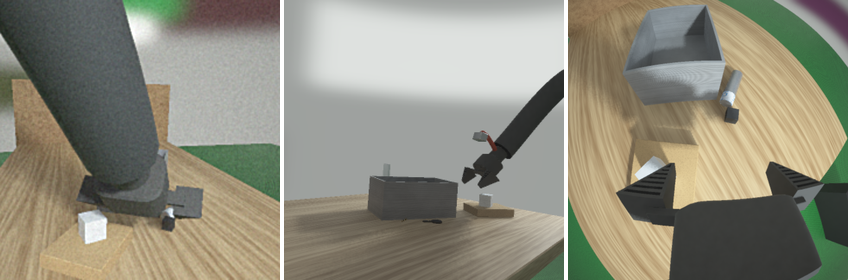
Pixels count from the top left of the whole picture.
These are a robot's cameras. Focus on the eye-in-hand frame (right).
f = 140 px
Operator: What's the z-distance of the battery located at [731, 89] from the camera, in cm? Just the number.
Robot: 20.6
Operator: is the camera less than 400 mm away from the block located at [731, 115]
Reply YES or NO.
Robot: YES
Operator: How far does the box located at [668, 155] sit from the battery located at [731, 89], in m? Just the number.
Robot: 0.138
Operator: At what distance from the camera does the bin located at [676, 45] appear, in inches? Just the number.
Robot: 9.7
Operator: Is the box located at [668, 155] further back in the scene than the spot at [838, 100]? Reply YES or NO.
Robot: NO
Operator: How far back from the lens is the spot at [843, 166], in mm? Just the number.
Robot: 1243
